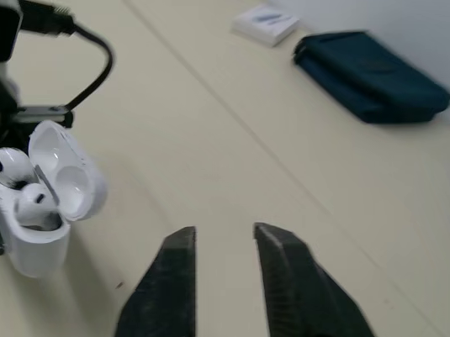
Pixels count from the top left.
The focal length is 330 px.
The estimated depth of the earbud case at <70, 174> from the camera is 13.3 cm.
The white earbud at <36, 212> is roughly 1.7 cm across.
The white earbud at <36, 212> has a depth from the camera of 13.1 cm.
